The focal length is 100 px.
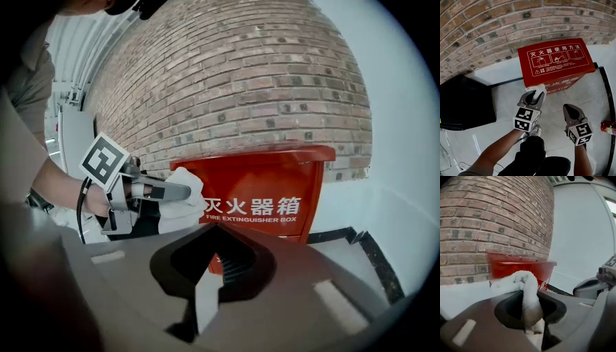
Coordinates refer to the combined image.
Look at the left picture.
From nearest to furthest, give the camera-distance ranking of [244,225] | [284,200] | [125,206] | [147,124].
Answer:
1. [125,206]
2. [284,200]
3. [244,225]
4. [147,124]

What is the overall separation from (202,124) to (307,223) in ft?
1.748

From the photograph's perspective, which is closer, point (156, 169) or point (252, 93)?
point (252, 93)

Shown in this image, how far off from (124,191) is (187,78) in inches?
23.32

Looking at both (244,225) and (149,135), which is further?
(149,135)

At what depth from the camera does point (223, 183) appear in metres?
0.223

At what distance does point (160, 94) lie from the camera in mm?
483

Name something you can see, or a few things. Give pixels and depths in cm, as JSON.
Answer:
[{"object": "white wad", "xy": [182, 210], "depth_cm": 19.9}]

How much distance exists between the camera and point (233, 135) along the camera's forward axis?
44.0cm

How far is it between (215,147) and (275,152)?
0.346 metres

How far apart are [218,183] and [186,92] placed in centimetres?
51.2

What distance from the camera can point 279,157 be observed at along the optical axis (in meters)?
0.166

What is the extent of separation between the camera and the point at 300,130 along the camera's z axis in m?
0.343

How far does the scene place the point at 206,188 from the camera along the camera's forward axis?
0.790 ft

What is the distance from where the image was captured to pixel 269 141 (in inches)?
15.68

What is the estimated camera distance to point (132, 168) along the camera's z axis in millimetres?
147

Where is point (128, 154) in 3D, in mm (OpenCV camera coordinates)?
(-129, -27, 120)

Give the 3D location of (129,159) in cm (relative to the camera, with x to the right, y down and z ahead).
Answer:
(-16.1, -2.4, 15.4)
